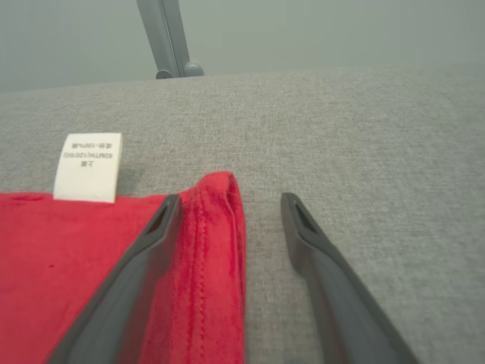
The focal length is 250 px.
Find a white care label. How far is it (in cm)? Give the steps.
Position in the image: (88, 167)
Opposite edges: (84, 200), (90, 133)
Apparent size = sqrt((90 - 84)^2 + (200 - 133)^2) = 67 px
Physical size ≈ 3.1 cm
Distance = focal length * physical size / apparent size = 250 * 3.1 / 67 = 11.6 cm
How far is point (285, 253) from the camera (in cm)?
9.6
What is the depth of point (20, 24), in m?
0.465
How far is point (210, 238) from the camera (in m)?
0.091
